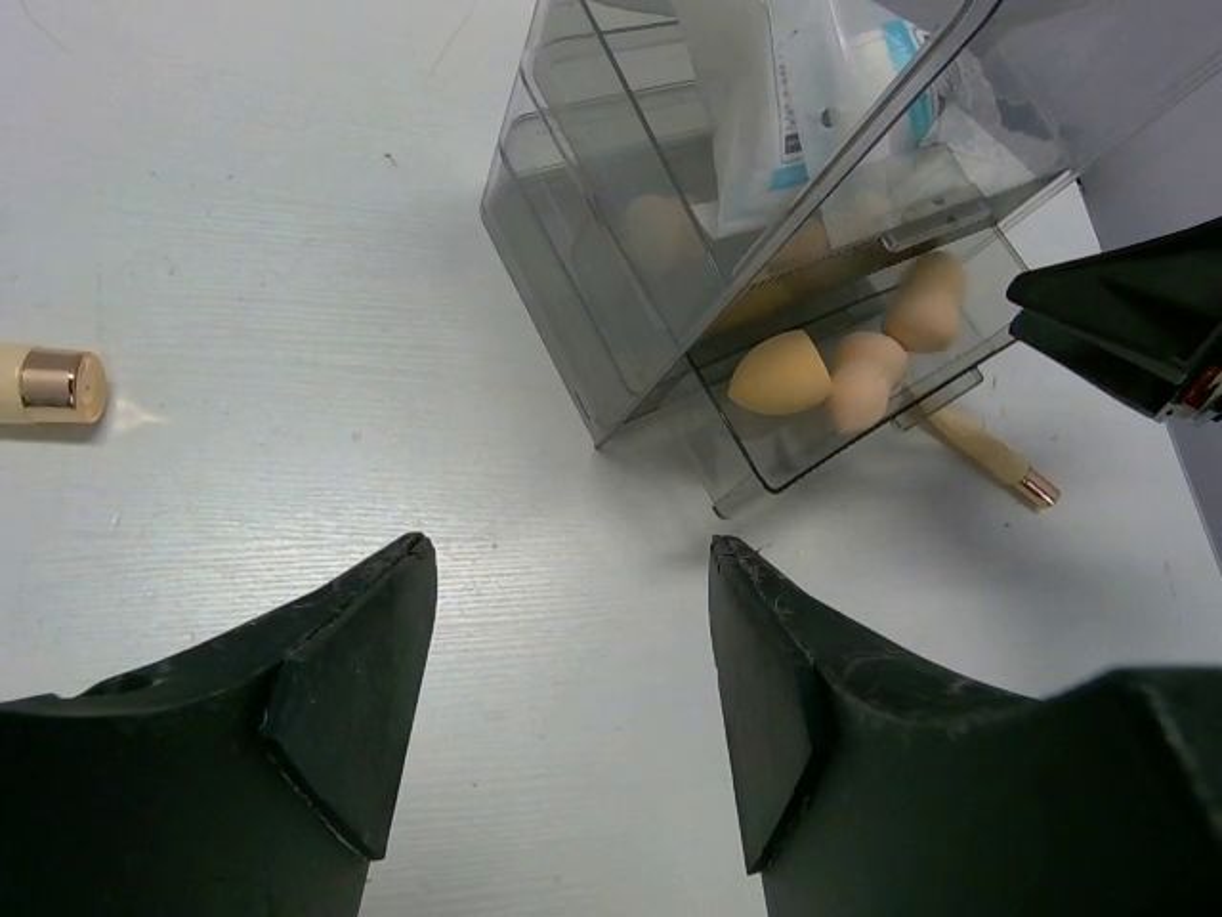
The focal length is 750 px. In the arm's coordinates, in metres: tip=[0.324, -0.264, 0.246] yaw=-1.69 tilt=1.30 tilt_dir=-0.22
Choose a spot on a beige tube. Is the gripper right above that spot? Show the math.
Beige tube: pixel (48, 386)
Going straight down, the gripper lands at: (415, 682)
Error right in the image ≈ -0.170 m
Error up in the image ≈ 0.111 m
Image right, in the arm's axes = (cos(yaw), sin(yaw)) = (cos(-1.69), sin(-1.69)) = (-0.119, -0.993)
Image up, in the arm's axes = (-sin(yaw), cos(yaw)) = (0.993, -0.119)
Move = error right · image right + error up · image up = -0.170 · (-0.119, -0.993) + 0.111 · (0.993, -0.119) = (0.130, 0.156) m
Target = tip + move = (0.324, -0.264) + (0.130, 0.156) = (0.454, -0.108) m
Distance to move = √(0.130² + 0.156²) = 0.203 m
Lined up (within 0.02 m)? 0.203 ≥ 0.02, so no
